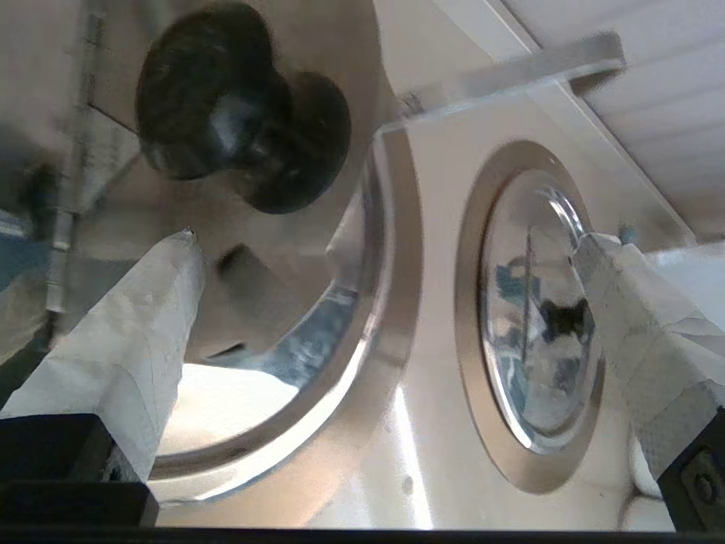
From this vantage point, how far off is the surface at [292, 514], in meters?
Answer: Approx. 0.23 m.
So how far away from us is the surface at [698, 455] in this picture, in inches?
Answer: Approx. 3 in.
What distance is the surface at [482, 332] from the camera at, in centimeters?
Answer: Approx. 36 cm.
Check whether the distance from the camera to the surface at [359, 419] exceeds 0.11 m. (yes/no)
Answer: Yes.
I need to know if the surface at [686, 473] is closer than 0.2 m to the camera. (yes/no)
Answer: Yes.
